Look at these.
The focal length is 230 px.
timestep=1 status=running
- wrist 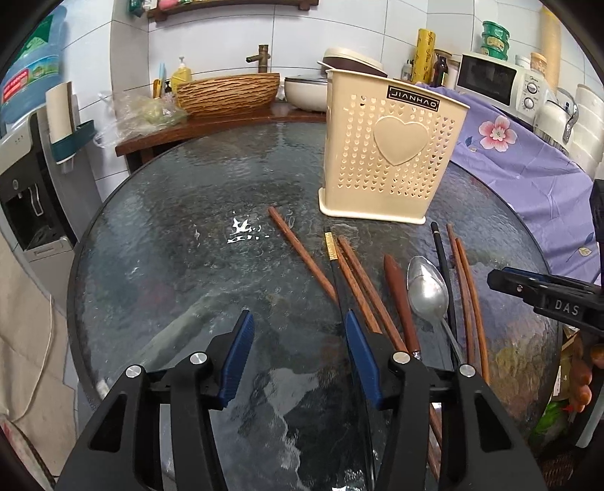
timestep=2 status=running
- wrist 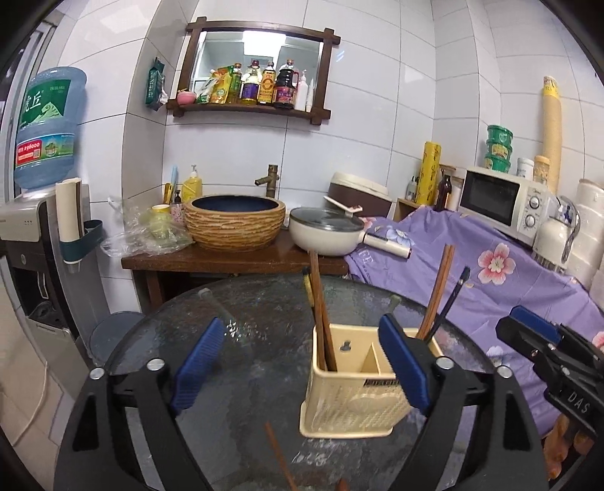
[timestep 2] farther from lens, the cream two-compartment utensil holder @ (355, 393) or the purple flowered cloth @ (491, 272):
purple flowered cloth
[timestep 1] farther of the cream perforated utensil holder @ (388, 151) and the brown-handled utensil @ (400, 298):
cream perforated utensil holder
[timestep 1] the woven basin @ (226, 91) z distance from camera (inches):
21.7
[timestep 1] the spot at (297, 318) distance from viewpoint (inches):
6.5
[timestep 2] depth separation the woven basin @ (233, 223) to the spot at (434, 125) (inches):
16.3
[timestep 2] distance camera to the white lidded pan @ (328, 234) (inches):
29.8
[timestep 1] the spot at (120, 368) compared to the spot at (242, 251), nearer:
spot at (120, 368)
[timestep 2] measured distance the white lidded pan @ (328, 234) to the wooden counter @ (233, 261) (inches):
12.5
